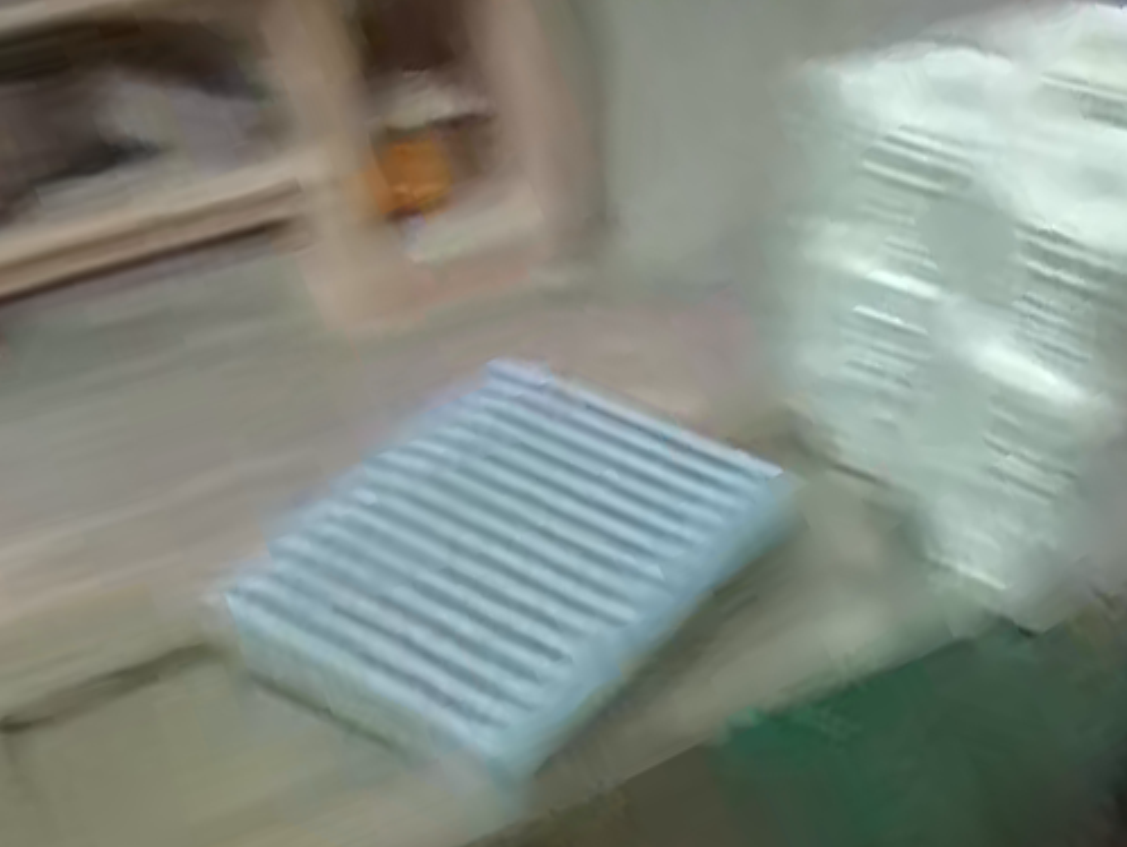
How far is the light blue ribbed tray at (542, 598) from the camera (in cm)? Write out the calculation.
Opposite edges: (224, 609), (794, 483)
True size: about 19.0 cm
Size in pixels = sqrt((794 - 224)^2 + (609 - 483)^2) = 584 px
Focal length: about 1570 px
Depth = focal length * true size / size in pixels = 1570 * 19.0 / 584 = 51.1 cm
